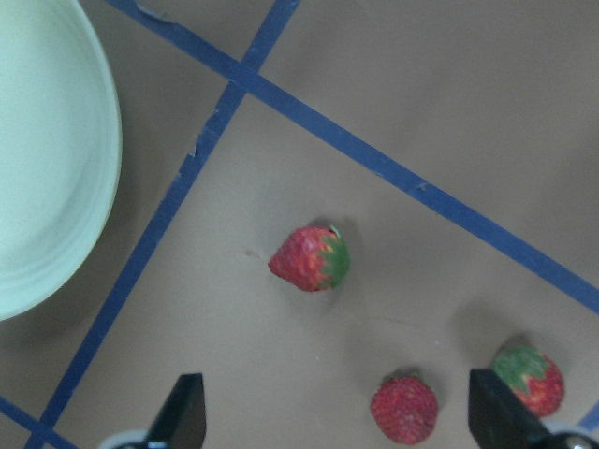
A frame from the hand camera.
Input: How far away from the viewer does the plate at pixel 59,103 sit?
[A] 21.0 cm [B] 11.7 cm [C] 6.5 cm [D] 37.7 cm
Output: [A]
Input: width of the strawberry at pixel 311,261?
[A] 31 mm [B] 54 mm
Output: [A]
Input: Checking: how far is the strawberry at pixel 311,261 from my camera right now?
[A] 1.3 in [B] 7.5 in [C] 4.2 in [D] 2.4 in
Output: [B]
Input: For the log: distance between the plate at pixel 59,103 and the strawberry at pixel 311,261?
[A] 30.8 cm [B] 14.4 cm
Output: [B]
